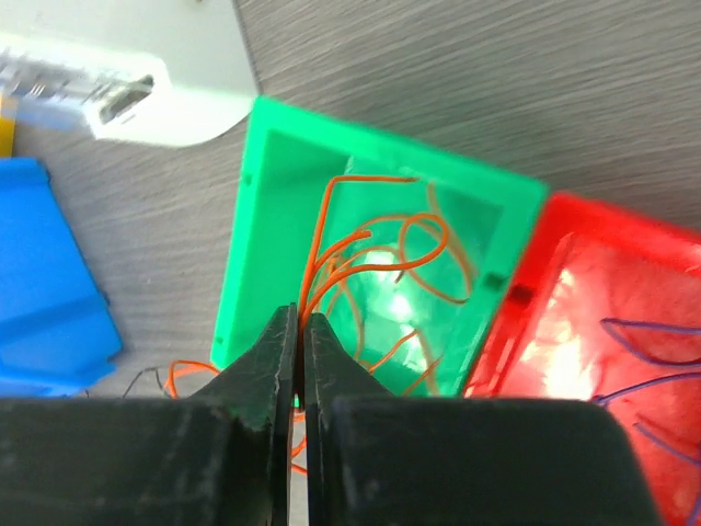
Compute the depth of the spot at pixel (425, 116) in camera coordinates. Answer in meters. 0.243
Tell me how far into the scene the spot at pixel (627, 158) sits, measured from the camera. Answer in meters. 0.206
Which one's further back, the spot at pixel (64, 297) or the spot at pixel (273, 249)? spot at pixel (64, 297)
